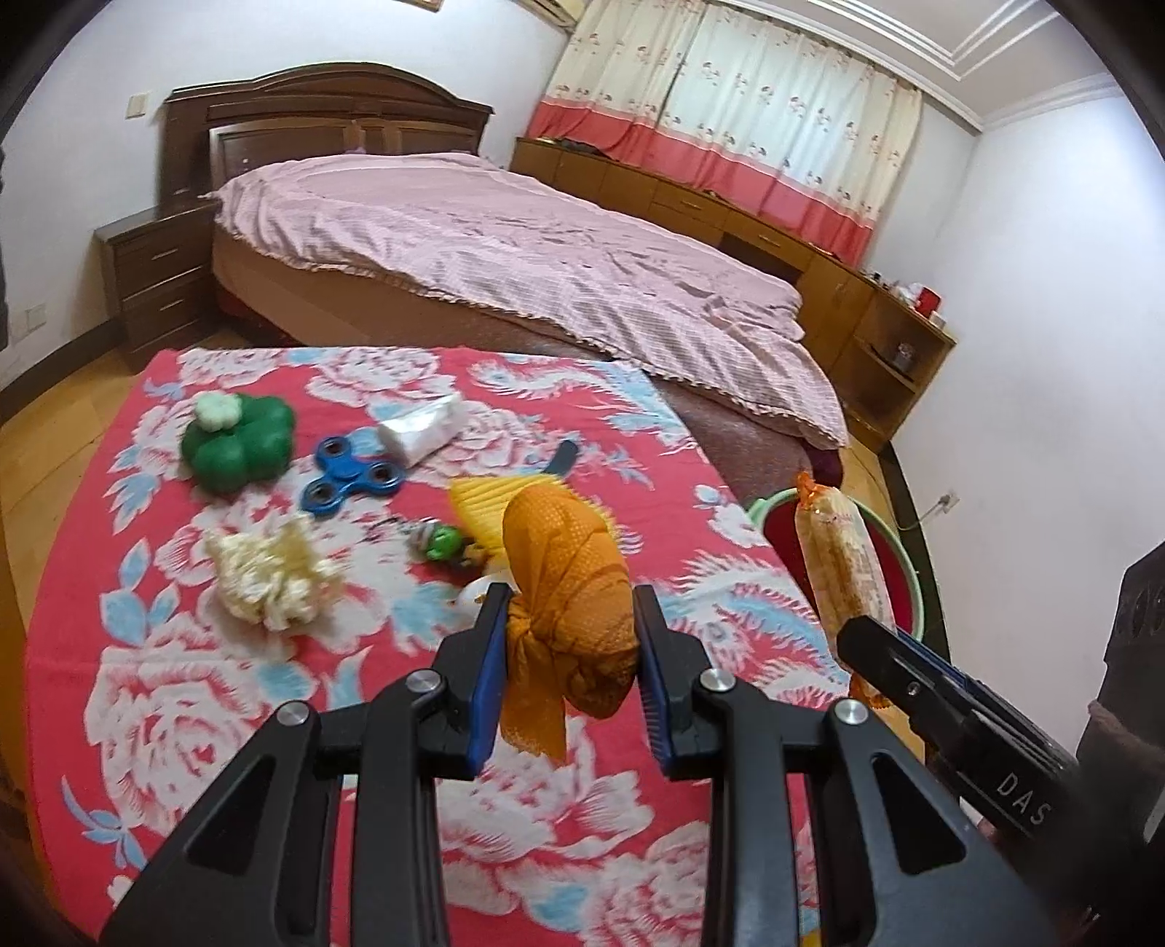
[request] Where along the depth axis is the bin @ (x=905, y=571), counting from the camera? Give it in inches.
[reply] 16.7
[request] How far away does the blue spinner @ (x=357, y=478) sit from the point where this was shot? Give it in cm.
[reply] 27.2
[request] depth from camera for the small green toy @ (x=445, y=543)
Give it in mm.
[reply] 248
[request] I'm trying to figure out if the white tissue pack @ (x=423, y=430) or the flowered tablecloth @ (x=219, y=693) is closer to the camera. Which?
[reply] flowered tablecloth
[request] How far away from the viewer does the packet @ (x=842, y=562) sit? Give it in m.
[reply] 0.149
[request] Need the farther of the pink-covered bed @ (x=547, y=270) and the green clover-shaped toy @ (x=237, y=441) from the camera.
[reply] pink-covered bed
